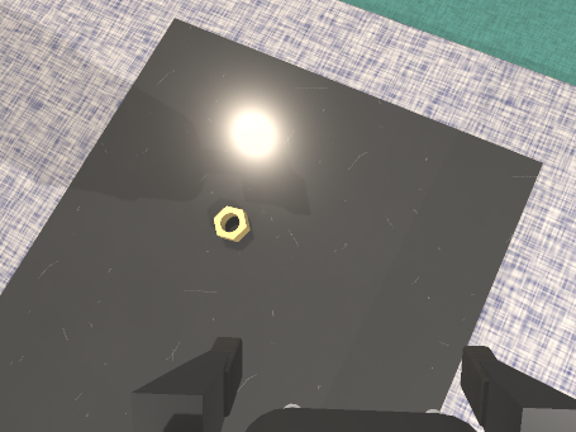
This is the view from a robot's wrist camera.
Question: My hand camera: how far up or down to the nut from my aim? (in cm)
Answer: up by 2.0 centimeters

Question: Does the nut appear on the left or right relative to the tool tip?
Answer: left

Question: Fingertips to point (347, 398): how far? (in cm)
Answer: about 12.1 centimeters

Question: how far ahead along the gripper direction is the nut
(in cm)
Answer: about 14.0 centimeters

